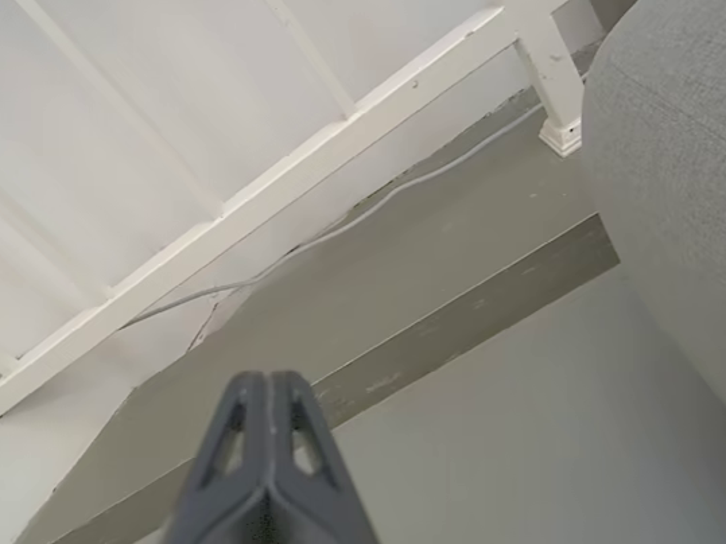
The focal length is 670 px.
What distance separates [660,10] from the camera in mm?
401

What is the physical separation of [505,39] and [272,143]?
1.288 feet

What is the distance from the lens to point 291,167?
75.9 cm

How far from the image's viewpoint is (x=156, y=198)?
1.01m

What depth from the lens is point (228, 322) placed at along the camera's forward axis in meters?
0.99

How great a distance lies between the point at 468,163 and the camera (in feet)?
2.98

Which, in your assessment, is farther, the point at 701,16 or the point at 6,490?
the point at 6,490

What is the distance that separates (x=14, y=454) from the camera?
882 mm

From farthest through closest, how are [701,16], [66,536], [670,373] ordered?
[66,536] → [670,373] → [701,16]

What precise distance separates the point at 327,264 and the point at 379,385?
23.4 centimetres

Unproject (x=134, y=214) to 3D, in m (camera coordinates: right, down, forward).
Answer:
(-0.363, -0.093, 1.020)

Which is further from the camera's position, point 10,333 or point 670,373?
point 10,333

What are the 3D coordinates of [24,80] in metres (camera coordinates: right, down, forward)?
(-0.475, -0.275, 0.892)

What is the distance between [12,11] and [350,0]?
0.46 m

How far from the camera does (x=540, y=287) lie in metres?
0.74

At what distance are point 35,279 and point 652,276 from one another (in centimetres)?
81.6

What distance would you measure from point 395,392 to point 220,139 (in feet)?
1.55

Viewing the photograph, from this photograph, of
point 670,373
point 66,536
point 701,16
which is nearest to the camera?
point 701,16

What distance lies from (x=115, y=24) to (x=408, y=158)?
0.45m

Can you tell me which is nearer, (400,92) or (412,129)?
(400,92)

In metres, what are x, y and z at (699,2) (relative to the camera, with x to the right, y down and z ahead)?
(0.166, -0.134, 0.373)

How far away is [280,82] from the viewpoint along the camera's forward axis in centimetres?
97.0

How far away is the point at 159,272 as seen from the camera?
2.620 ft
